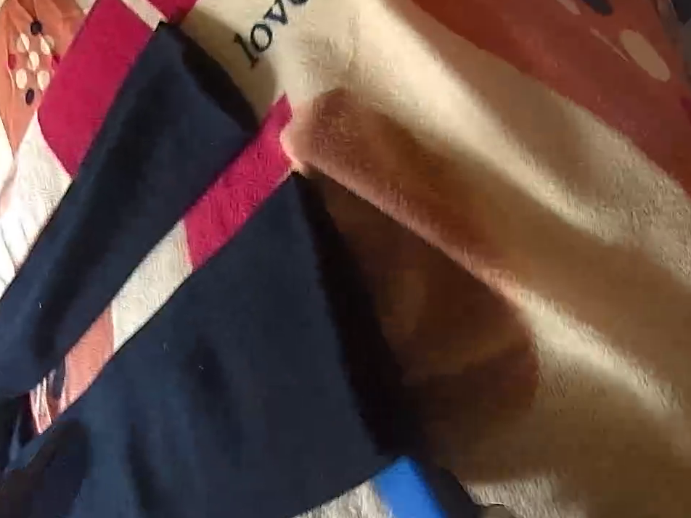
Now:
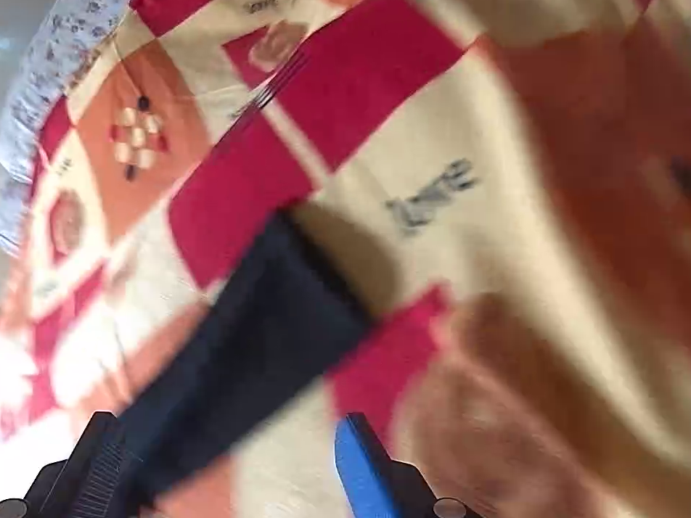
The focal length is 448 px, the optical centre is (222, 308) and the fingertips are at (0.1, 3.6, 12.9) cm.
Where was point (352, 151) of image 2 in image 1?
out of view
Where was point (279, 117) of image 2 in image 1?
out of view
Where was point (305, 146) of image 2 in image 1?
[152, 6]
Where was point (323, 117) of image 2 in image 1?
out of view
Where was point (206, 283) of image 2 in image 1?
[76, 166]
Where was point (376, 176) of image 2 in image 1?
[221, 16]
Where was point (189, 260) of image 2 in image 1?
[59, 148]
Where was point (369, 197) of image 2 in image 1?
[215, 37]
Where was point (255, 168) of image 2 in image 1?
[109, 41]
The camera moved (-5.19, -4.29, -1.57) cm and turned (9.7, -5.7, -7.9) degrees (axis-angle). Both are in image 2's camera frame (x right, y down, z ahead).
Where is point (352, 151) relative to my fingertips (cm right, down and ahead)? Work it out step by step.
Same point in image 1: out of view, so can't triangulate
Estimated depth ≈ 25.8 cm
Right of the camera ≈ 8.1 cm
Down from the camera ≈ -9.8 cm
From the fingertips = (right, down, depth) − fingertips = (8.1, -9.8, 25.8) − (0.1, 3.6, 12.9) = (8.0, -13.4, 12.9) cm
Between the fingers? no
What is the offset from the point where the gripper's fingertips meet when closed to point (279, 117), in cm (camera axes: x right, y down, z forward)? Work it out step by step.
Same point in image 1: out of view, so can't triangulate
Estimated depth ≈ 29.3 cm
Right of the camera ≈ 4.0 cm
Down from the camera ≈ -13.5 cm
From the fingertips = (right, down, depth) − fingertips = (4.0, -13.5, 29.3) − (0.1, 3.6, 12.9) = (3.9, -17.1, 16.4) cm
Between the fingers? no
